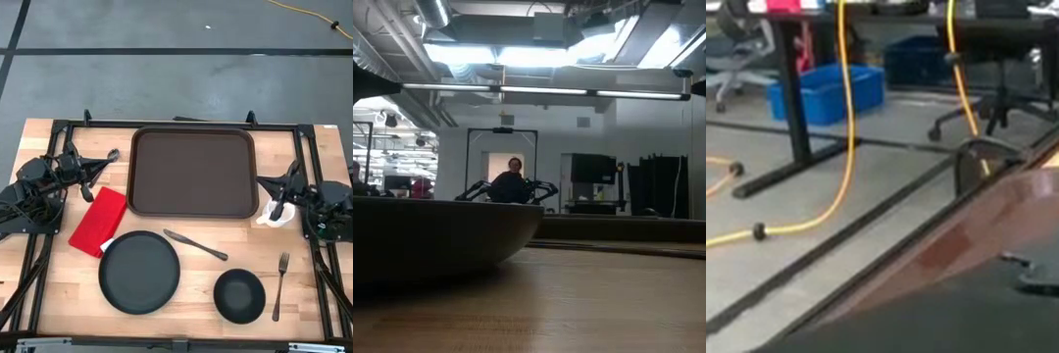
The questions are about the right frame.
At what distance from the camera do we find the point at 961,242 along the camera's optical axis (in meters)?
0.547

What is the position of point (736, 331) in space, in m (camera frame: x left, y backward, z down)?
(0.404, -2.118, 0.443)

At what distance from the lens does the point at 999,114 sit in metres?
3.392

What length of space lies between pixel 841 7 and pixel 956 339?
95.15 inches

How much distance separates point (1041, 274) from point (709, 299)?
231.7 centimetres

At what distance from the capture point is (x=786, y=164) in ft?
10.925

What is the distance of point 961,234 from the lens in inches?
21.73

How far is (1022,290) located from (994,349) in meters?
0.018

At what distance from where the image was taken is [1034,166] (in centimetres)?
69.5

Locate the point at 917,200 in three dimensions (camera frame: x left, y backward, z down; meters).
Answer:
(-0.152, -2.819, 0.097)

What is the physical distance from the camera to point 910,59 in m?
4.146

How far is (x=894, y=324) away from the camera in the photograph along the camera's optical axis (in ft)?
0.199

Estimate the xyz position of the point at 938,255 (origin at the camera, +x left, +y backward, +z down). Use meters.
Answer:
(-0.044, -0.525, 0.060)

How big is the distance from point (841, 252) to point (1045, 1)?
1.122 m

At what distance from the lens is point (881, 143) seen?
355.9 cm

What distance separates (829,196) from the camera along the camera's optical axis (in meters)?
2.983

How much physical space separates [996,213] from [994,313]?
1.769 ft
